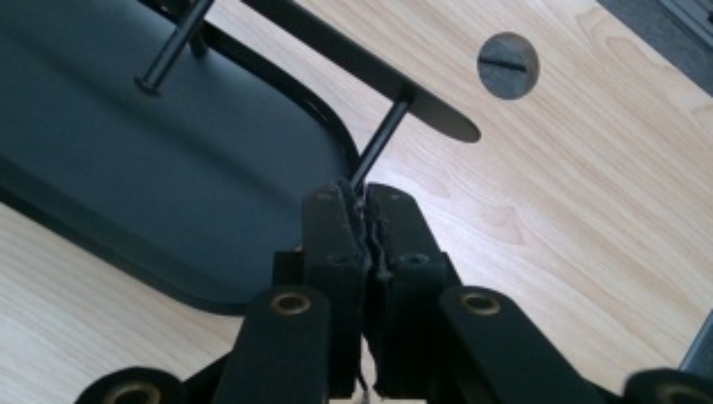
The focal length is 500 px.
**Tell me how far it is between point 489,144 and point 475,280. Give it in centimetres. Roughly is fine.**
10

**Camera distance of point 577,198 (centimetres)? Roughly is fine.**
39

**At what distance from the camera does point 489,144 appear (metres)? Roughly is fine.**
0.37

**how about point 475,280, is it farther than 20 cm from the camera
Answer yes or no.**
yes

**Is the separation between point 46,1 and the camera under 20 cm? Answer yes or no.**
no

